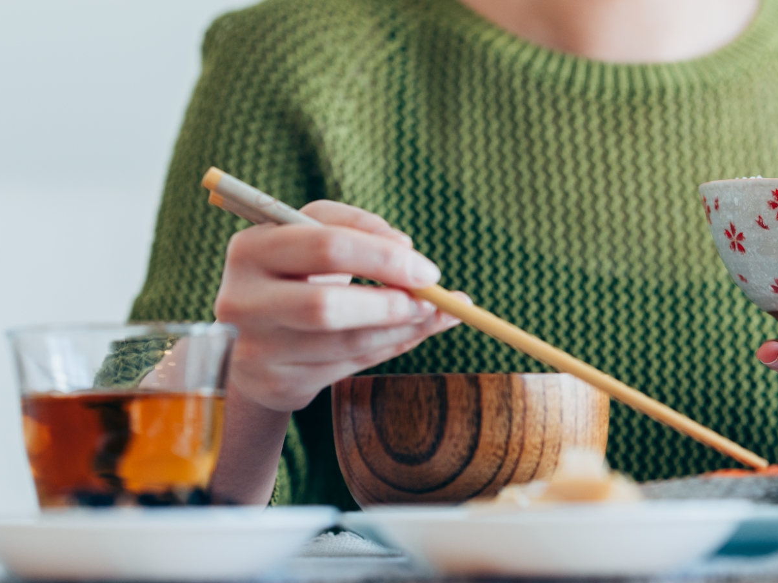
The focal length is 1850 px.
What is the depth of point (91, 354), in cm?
61.3
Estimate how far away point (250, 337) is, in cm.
76.2
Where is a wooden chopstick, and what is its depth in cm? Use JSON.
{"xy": [484, 321], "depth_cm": 71.3}
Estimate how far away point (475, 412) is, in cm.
70.7
